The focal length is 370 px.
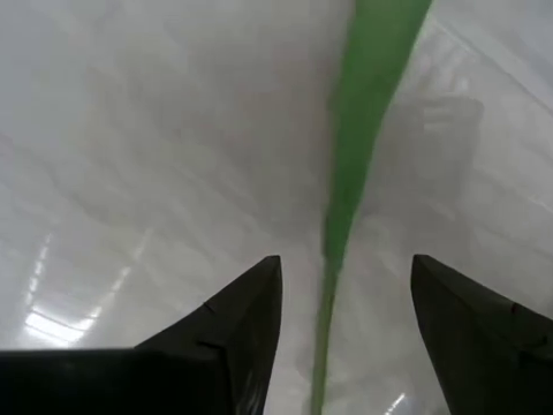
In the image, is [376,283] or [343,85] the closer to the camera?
[343,85]

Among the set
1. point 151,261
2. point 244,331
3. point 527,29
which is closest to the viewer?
point 244,331

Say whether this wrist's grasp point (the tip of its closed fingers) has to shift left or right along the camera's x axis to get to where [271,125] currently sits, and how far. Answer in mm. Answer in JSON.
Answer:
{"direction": "left", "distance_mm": 22}

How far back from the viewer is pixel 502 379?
5.9cm

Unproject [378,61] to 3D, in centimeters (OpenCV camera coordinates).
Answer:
(2.6, -3.7, 9.3)

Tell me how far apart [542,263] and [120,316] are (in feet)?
0.465

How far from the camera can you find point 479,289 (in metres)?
0.078

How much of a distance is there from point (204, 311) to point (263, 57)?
0.204 feet

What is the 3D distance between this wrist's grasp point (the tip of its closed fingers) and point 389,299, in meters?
0.026

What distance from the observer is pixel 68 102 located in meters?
0.100

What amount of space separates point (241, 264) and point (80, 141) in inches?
2.22

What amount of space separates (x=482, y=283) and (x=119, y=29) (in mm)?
129

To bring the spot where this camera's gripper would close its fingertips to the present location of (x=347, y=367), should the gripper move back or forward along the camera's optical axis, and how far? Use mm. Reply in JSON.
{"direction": "forward", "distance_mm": 29}

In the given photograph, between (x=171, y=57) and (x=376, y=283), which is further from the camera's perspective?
(x=376, y=283)

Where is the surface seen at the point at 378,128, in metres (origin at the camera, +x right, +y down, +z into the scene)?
(0.028, -0.022, 0.100)

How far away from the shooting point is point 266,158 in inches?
4.10

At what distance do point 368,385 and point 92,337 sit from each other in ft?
0.332

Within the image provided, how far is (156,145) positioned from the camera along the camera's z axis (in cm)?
10.4

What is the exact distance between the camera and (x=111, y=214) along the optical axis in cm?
11.3

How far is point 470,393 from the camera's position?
7.0 centimetres

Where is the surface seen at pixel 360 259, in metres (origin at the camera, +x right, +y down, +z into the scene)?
(0.027, 0.017, 0.117)

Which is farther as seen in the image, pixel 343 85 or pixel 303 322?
pixel 303 322

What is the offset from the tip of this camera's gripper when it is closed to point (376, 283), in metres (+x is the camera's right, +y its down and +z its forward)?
(0.012, 0.006, 0.013)

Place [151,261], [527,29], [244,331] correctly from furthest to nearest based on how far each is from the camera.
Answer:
[151,261] > [527,29] > [244,331]

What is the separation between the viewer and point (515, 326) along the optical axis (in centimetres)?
6.1

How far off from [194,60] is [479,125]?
3.06 inches

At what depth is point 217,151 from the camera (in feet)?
0.341
